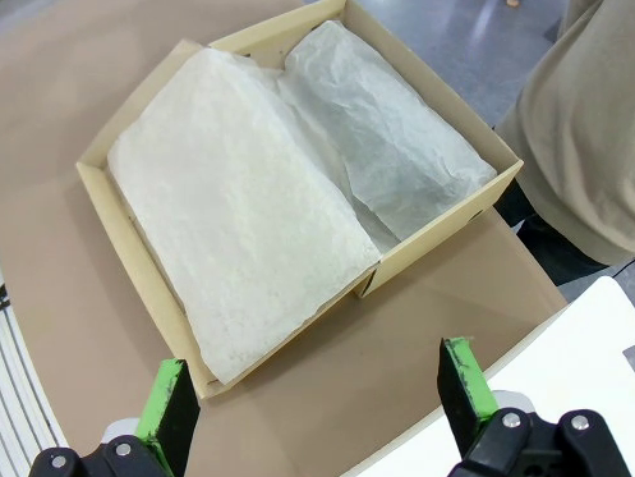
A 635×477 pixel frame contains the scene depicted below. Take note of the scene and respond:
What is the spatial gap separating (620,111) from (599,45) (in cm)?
8.8

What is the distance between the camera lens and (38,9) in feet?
6.43

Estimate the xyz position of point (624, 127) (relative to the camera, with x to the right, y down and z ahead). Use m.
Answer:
(0.379, -0.137, 0.474)

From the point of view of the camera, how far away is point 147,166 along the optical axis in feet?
1.73

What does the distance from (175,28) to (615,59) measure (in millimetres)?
653

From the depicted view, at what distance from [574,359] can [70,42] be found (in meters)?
0.86

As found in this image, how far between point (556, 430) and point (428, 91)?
1.669 ft

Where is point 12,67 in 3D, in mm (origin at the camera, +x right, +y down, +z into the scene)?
(-531, -295, 643)

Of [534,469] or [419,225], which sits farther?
[419,225]

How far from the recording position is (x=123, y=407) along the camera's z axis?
0.45 metres

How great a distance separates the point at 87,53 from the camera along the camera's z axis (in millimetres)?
658

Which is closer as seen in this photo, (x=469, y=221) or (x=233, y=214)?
(x=233, y=214)

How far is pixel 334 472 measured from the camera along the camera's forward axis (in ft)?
1.44

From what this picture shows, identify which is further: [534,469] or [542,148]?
[542,148]

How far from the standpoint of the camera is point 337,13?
0.58m

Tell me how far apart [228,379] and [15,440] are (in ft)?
1.29

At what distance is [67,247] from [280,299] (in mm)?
292

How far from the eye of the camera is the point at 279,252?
444mm

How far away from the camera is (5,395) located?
1.824ft

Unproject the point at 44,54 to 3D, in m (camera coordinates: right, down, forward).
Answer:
(-0.472, -0.315, 0.657)

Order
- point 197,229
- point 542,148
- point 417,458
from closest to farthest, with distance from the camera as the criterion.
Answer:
point 417,458 → point 197,229 → point 542,148

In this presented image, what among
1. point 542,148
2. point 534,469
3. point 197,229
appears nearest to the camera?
point 534,469

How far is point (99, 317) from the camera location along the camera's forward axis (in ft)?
1.60
